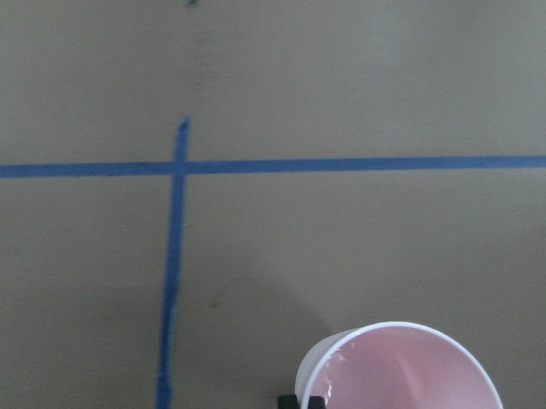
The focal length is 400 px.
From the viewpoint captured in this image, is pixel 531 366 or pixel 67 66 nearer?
pixel 531 366

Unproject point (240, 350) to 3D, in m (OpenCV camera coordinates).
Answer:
(-0.021, 0.091, 0.252)

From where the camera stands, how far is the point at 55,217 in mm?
268

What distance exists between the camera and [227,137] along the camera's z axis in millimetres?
295

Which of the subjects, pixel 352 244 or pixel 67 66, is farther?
pixel 67 66

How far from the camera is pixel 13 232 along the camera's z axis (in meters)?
0.263

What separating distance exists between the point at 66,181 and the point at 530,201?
33.9 cm

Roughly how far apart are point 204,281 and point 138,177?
8.8 centimetres

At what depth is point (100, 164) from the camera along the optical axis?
0.281 m

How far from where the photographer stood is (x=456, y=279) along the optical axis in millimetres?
277

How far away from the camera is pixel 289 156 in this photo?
0.295 meters

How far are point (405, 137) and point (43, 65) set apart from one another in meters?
0.283

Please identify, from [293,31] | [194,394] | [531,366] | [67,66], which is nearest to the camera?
[194,394]

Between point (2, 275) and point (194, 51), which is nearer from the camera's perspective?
point (2, 275)

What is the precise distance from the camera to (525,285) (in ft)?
0.916

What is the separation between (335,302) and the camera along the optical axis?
26.6 centimetres

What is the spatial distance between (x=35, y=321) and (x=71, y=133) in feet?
0.431

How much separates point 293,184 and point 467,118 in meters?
0.154

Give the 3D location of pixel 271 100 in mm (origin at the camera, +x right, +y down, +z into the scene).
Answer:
(-1, -83, 308)

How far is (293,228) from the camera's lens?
27.8cm

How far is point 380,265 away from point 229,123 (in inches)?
5.94

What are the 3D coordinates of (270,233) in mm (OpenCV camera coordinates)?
(-2, 18, 276)

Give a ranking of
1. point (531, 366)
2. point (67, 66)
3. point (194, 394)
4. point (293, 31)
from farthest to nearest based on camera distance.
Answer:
point (293, 31) → point (67, 66) → point (531, 366) → point (194, 394)
